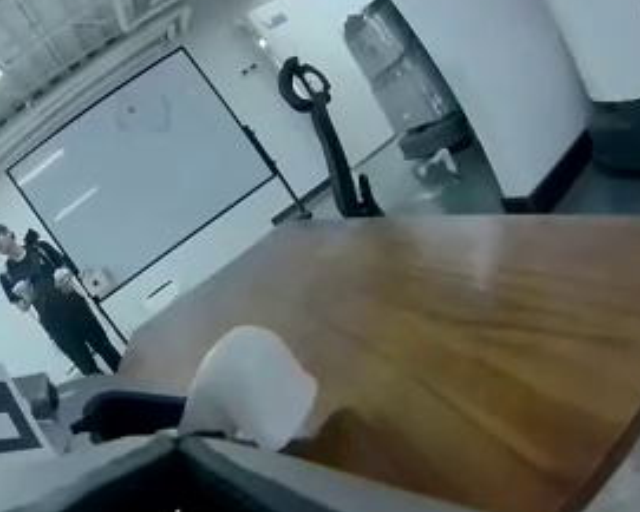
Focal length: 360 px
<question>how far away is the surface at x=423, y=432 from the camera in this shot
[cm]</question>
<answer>About 23.9 cm.</answer>
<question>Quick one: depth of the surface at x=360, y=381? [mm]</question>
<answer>Close to 320 mm.</answer>
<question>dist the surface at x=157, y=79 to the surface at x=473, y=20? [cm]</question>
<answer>Around 148.1 cm.</answer>
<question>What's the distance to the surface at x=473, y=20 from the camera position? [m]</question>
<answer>0.978 m from the camera.</answer>
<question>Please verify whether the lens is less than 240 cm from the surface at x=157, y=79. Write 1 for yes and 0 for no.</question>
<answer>1</answer>
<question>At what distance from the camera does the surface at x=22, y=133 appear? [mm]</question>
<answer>The surface at x=22, y=133 sits about 2364 mm away.</answer>
